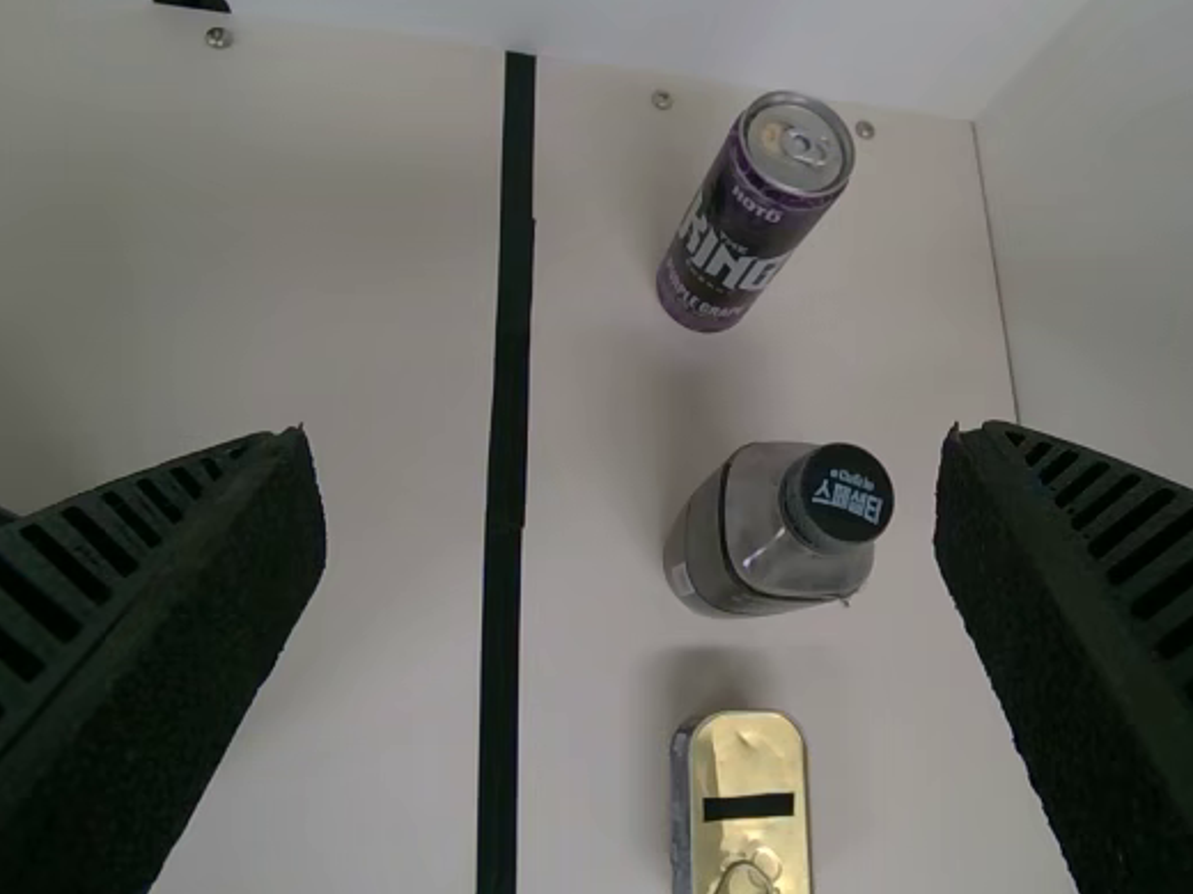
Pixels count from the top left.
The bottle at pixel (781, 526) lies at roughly 0.345 metres from the camera.
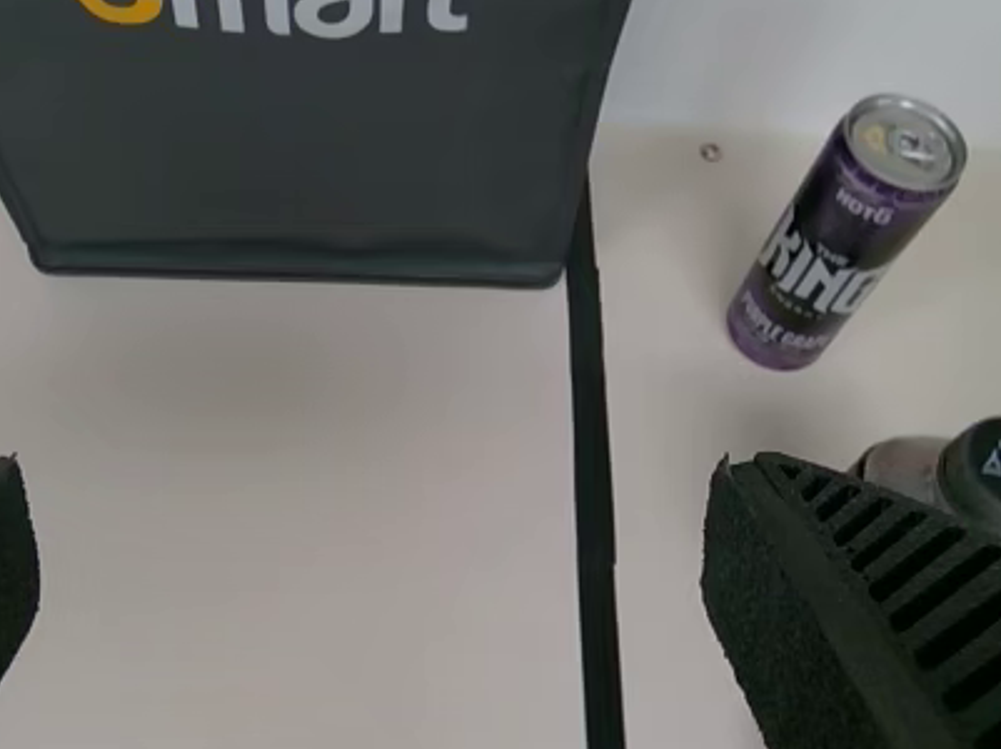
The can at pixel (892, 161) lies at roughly 0.418 metres from the camera.
